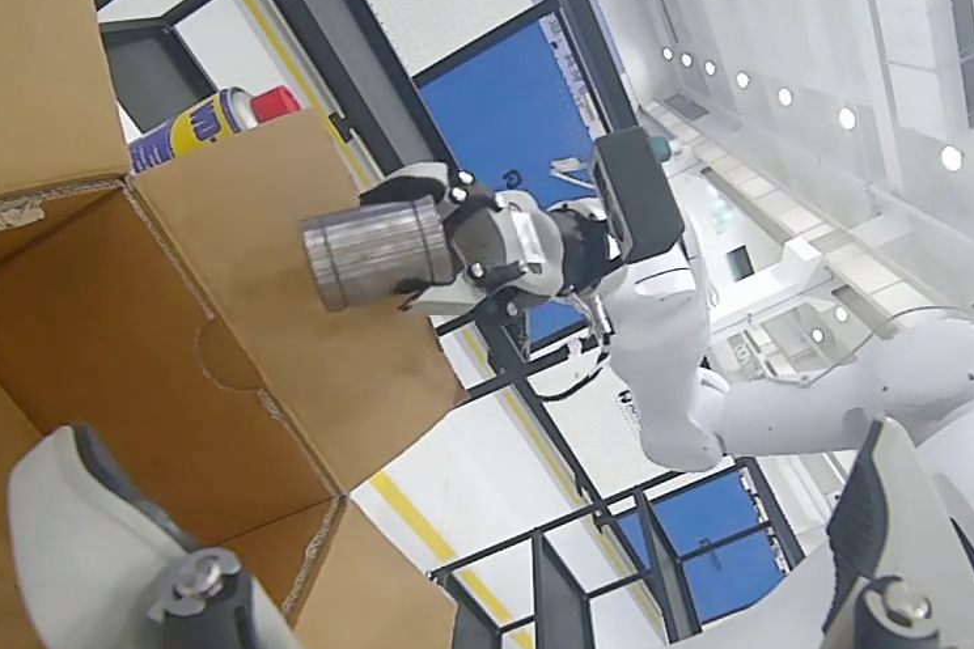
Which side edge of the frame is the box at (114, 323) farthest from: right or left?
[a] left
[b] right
b
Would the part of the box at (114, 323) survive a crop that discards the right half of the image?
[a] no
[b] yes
b
